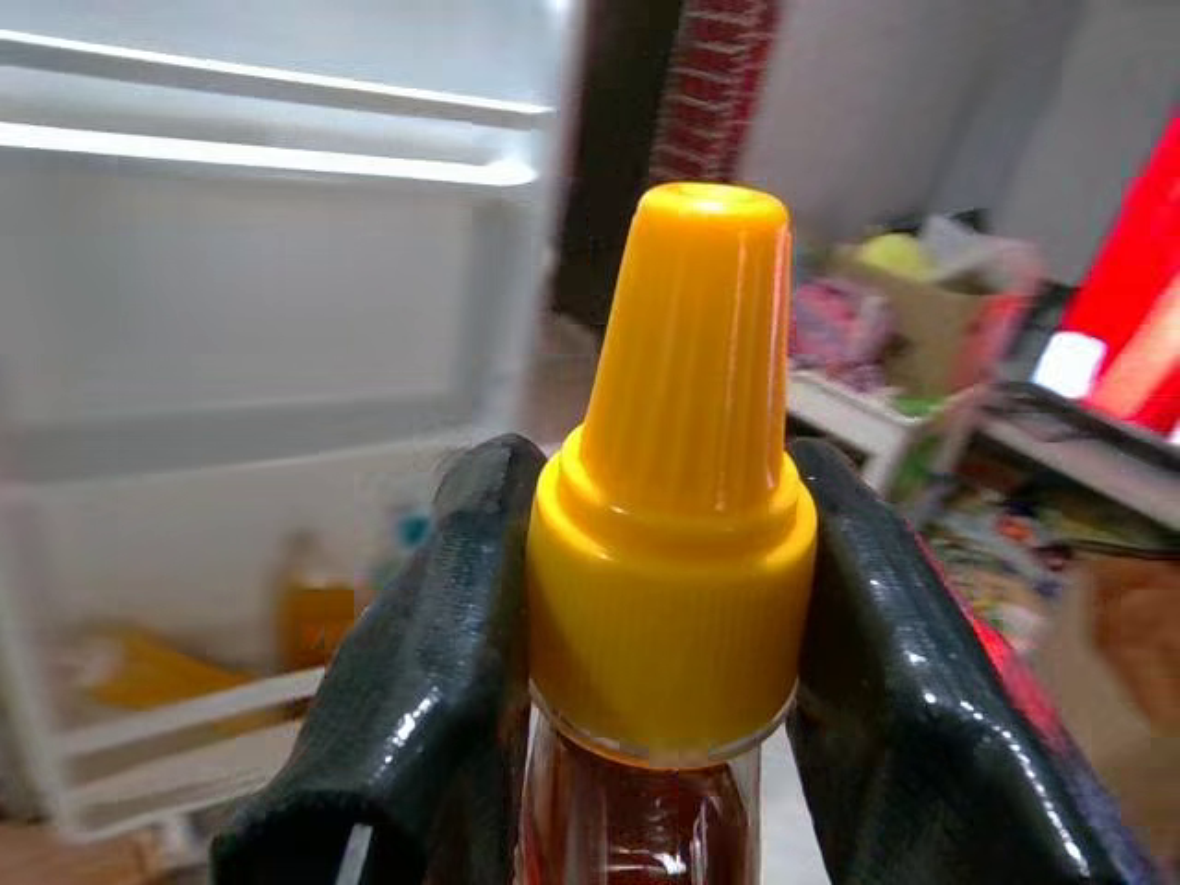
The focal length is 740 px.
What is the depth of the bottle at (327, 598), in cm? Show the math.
Actual size ≈ 5.9 cm
Opposite edges: (281, 600), (355, 598)
Size in the image = √((355 - 281)² + (600 - 598)²) = 74 px
Distance = focal length · actual size / size in the image = 740 · 5.9 / 74 = 59.0 cm
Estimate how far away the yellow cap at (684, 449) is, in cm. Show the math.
Actual size ≈ 5.5 cm
Opposite edges: (641, 758), (722, 187)
Size in the image = √((722 - 641)² + (758 - 187)²) = 577 px
Distance = focal length · actual size / size in the image = 740 · 5.5 / 577 = 7.1 cm
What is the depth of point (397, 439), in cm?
56.2
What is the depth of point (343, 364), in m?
0.545
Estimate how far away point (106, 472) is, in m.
0.464
